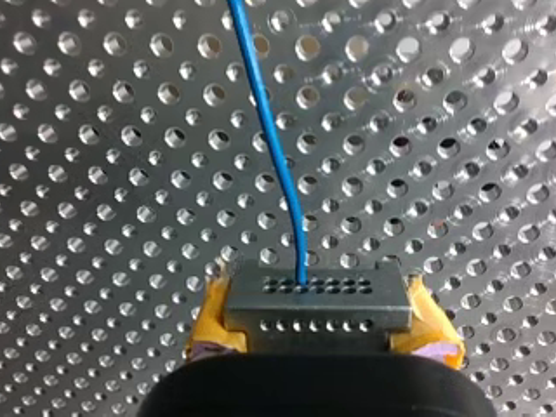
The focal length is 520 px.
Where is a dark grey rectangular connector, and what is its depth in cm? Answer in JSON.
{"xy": [334, 317], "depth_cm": 11.6}
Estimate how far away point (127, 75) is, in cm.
22.4
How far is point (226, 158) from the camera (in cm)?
23.8
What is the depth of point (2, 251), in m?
0.28
